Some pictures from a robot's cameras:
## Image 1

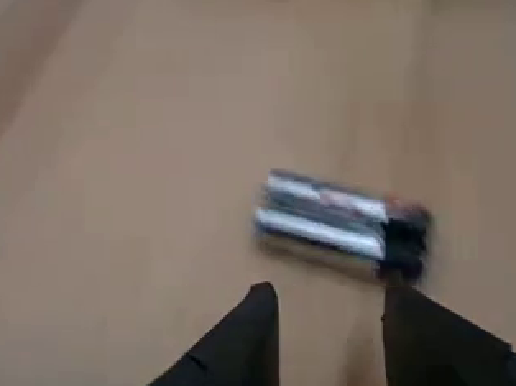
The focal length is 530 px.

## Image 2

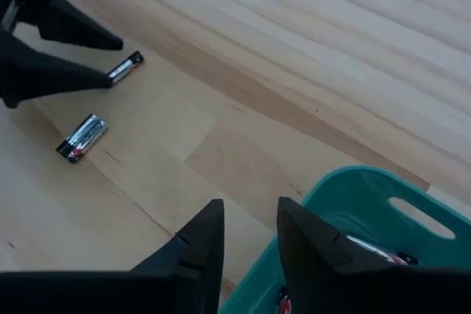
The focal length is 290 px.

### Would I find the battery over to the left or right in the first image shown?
right

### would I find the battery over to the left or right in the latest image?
left

